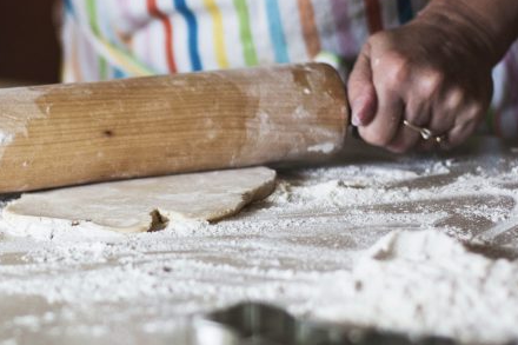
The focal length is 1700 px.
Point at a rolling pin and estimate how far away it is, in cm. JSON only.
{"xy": [107, 130], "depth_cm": 110.2}
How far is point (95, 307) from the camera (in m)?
0.901
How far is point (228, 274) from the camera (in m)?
0.948
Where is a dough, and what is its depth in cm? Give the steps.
Position in the image: (145, 200)
Edge pixels: (4, 217), (274, 184)
Span in pixels = √((274 - 4)² + (217 - 184)²) = 272 px
Real span ≈ 17.2 cm
Distance = focal length · real span / span in pixels = 1700 · 17.2 / 272 = 107.5 cm
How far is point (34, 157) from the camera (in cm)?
108.4
